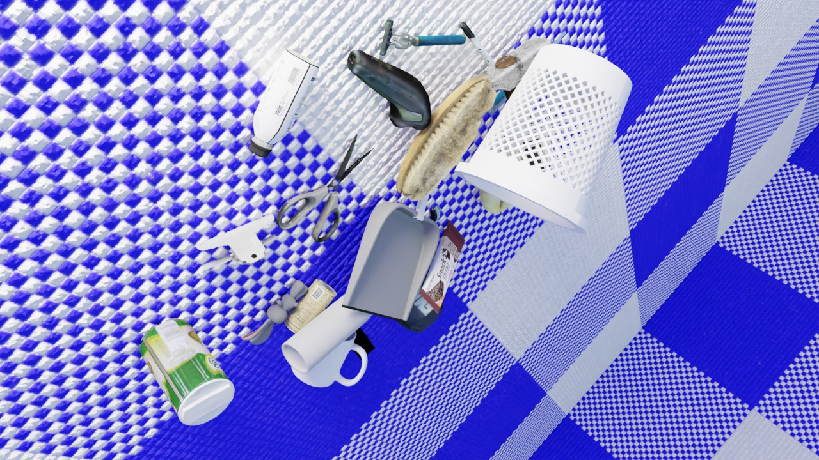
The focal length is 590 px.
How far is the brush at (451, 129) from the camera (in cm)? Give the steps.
Edges: (488, 77), (403, 195)
Physical size parallel to the image plane ≈ 19.5 cm
Size in the image = sqrt((488 - 403)^2 + (195 - 77)^2) = 145 px
Distance = focal length * physical size / size in the image = 590 * 19.5 / 145 = 79.3 cm
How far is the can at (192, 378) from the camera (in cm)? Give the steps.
Edges: (159, 324), (215, 417)
Physical size parallel to the image plane ≈ 13.1 cm
Size in the image = sqrt((215 - 159)^2 + (417 - 324)^2) = 109 px
Distance = focal length * physical size / size in the image = 590 * 13.1 / 109 = 70.9 cm
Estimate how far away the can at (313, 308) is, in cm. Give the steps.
Edges: (328, 284), (292, 332)
Physical size parallel to the image plane ≈ 8.8 cm
Size in the image = sqrt((328 - 292)^2 + (332 - 284)^2) = 60 px
Distance = focal length * physical size / size in the image = 590 * 8.8 / 60 = 86.5 cm
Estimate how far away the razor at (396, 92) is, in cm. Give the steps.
Edges: (359, 50), (423, 129)
Physical size parallel to the image plane ≈ 12.6 cm
Size in the image = sqrt((423 - 359)^2 + (129 - 50)^2) = 102 px
Distance = focal length * physical size / size in the image = 590 * 12.6 / 102 = 72.9 cm
